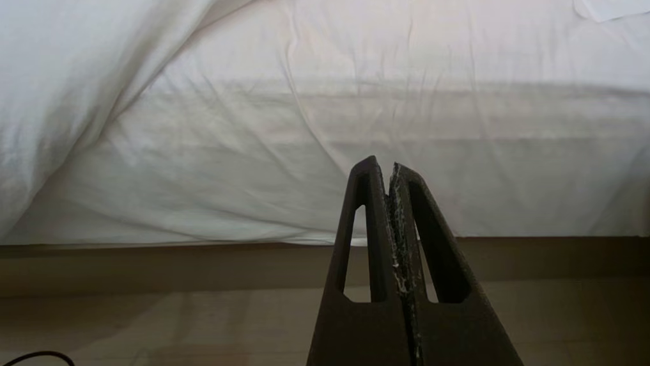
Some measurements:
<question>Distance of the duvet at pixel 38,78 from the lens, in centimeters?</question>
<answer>37.3 cm.</answer>
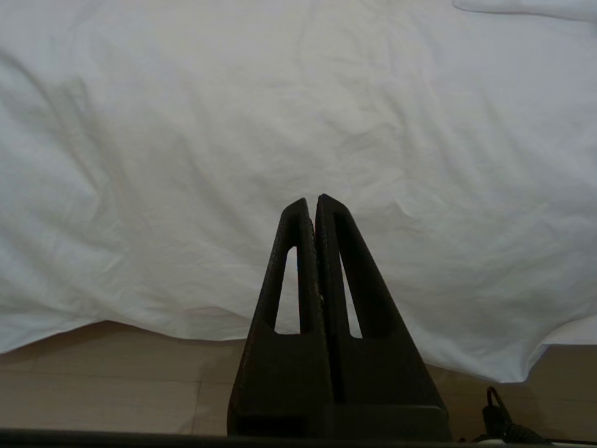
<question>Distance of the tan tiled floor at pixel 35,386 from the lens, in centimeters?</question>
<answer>75.2 cm.</answer>
